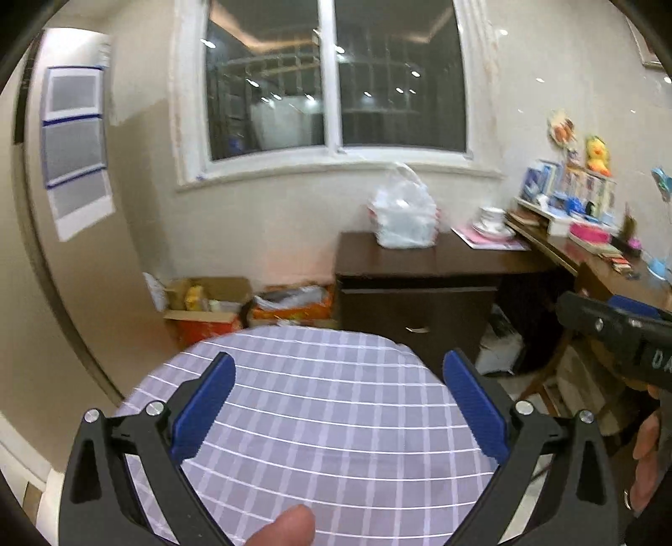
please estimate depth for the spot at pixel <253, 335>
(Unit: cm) 47.0
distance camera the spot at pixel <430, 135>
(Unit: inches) 40.1
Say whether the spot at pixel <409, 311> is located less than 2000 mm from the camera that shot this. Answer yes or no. yes
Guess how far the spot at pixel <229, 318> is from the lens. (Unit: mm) 1145
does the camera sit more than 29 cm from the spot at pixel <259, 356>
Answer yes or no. yes
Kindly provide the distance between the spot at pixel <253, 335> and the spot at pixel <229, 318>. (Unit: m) 0.765
